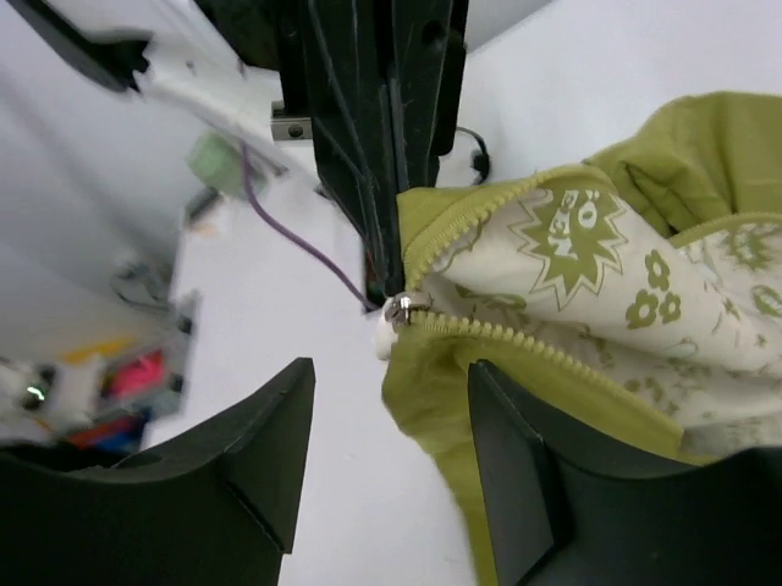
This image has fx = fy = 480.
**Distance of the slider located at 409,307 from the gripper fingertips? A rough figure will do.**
20 mm

